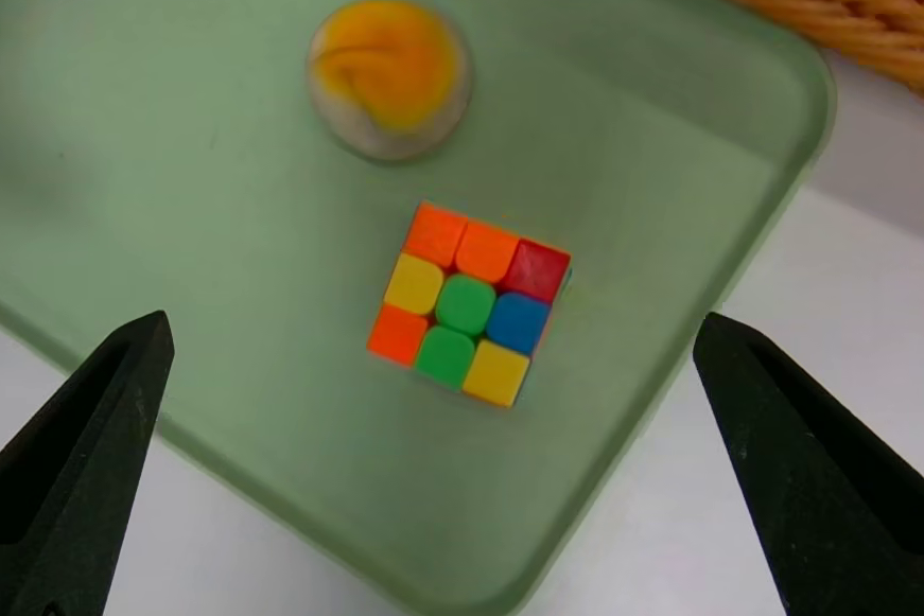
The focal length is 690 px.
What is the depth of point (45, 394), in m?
0.342
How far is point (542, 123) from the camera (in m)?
0.281
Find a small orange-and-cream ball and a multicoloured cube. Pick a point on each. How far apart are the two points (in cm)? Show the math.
Small orange-and-cream ball: at (386, 74), depth: about 25.5 cm
Multicoloured cube: at (469, 302), depth: about 23.5 cm
Difference in the image plane: about 9.1 cm
Depth difference = 25.5 - 23.5 = 2.0 cm
Total distance = sqrt(difference in the image plane^2 + depth difference^2) = sqrt(9.1^2 + 2.0^2) = 9.3 cm
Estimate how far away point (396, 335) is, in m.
0.241
